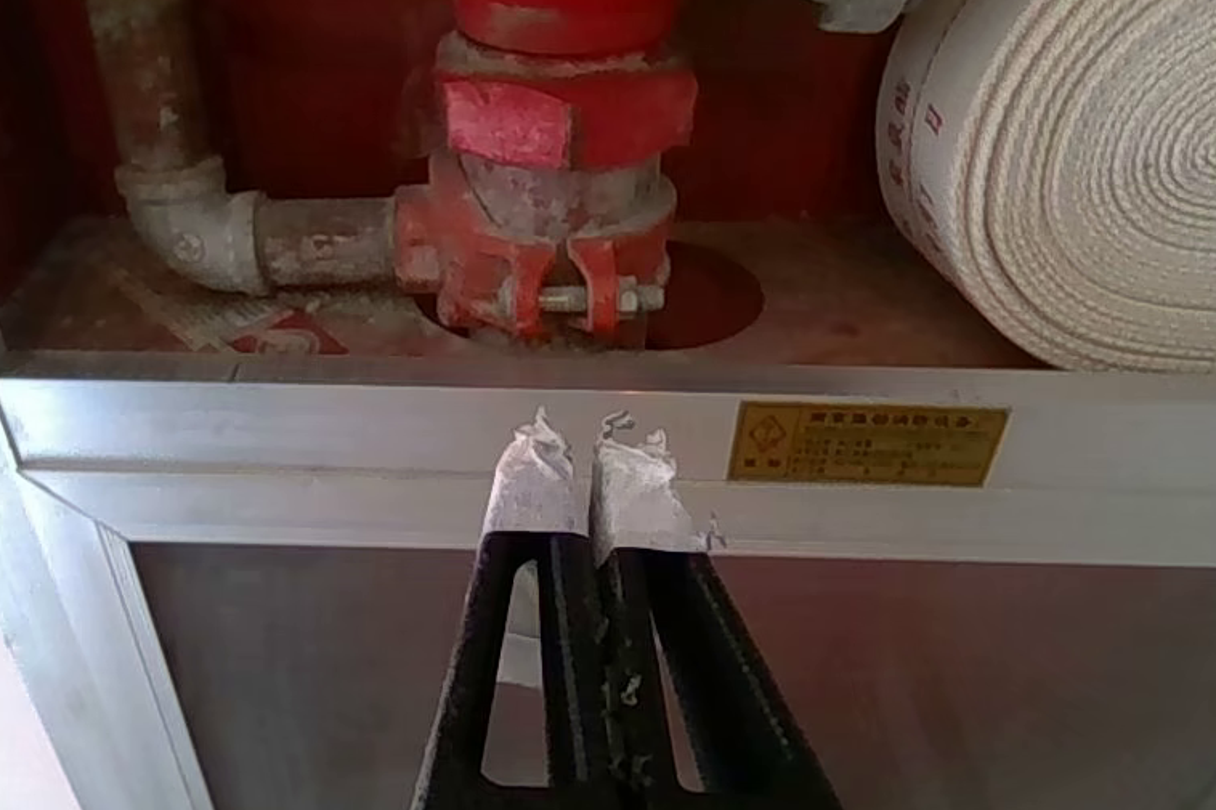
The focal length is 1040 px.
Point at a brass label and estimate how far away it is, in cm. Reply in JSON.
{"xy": [865, 441], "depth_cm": 35.9}
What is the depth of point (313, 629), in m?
0.442
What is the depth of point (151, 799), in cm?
53.3
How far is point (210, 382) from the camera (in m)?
0.366
